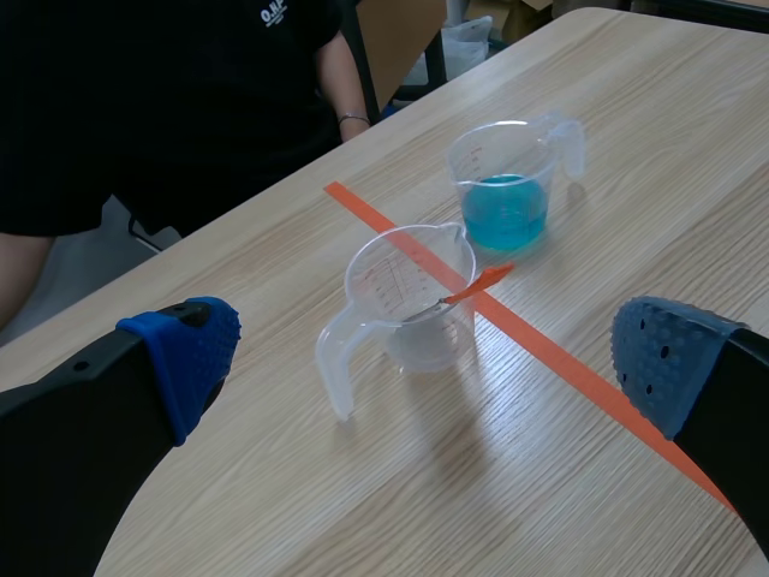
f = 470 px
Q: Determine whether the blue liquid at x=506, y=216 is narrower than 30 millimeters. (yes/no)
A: No.
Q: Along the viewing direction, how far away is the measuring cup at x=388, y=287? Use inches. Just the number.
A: 15.4
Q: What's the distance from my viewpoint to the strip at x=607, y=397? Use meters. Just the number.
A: 0.334
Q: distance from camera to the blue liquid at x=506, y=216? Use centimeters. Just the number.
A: 40.2
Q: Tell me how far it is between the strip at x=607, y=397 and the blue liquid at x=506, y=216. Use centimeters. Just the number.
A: 16.5
